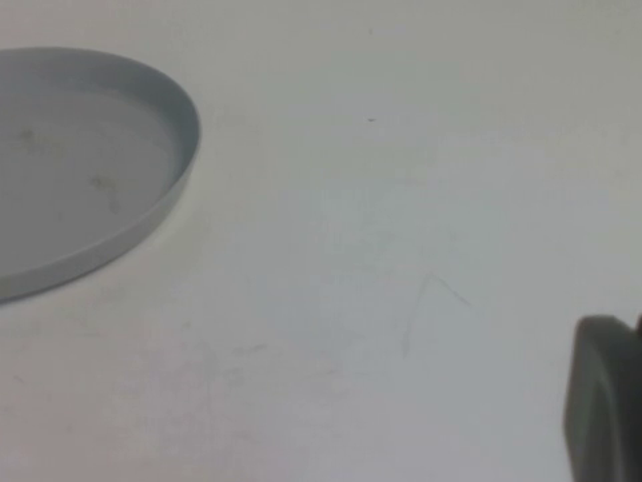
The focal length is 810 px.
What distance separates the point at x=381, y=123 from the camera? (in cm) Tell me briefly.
From the lens, the point at x=381, y=123 is about 44.0cm away.

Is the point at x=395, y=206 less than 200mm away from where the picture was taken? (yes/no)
No.

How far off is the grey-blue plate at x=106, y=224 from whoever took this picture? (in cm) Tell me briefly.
The z-distance from the camera to the grey-blue plate at x=106, y=224 is 36.4cm.

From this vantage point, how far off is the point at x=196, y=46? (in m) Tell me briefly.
In this image, the depth of the point at x=196, y=46 is roughly 0.509m.

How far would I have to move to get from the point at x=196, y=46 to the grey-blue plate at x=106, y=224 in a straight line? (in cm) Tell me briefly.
As the crow flies, the point at x=196, y=46 to the grey-blue plate at x=106, y=224 is 18.6cm.

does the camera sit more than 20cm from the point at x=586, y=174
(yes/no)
Yes.

